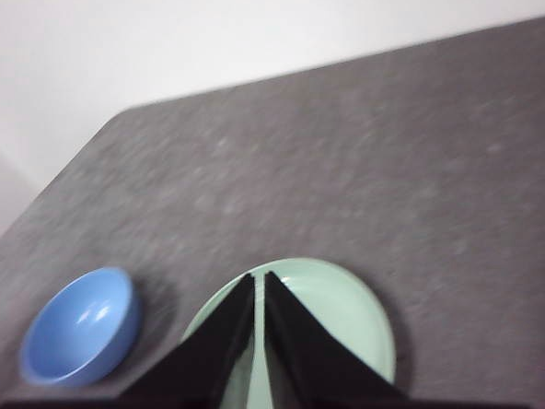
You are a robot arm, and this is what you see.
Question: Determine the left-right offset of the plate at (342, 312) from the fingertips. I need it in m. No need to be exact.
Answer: 0.08 m to the right

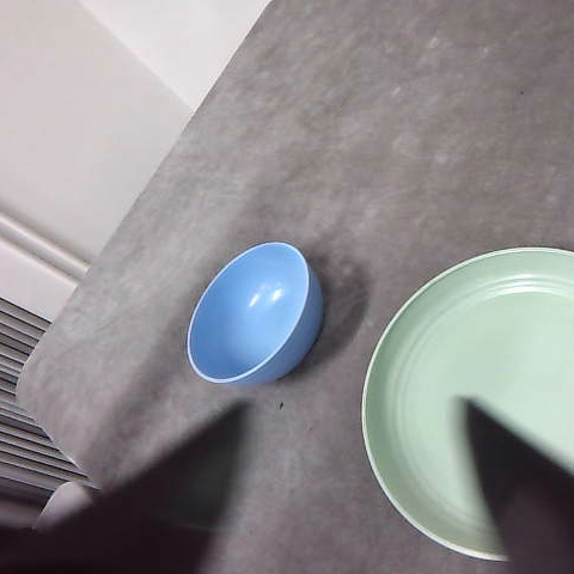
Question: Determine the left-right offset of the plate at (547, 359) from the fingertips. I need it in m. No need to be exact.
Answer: 0.13 m to the right

